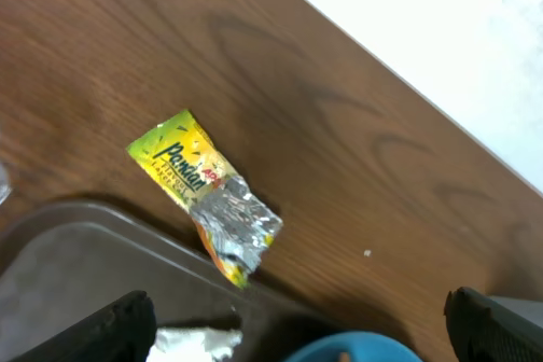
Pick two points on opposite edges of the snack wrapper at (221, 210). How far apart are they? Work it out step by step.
True size: about 13.1 cm
Endpoints: (152, 130), (260, 256)
Size in pixels = sqrt((260 - 152)^2 + (256 - 130)^2) = 166 px
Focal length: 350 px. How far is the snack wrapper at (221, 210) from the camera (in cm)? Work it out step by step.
Distance = focal length * true size / size in pixels = 350 * 13.1 / 166 = 27.6 cm
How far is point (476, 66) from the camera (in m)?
0.375
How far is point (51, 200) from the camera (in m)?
0.234
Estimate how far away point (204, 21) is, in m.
0.321
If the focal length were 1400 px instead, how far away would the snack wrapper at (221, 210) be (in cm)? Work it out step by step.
Distance = focal length * true size / size in pixels = 1400 * 13.1 / 166 = 110.5 cm
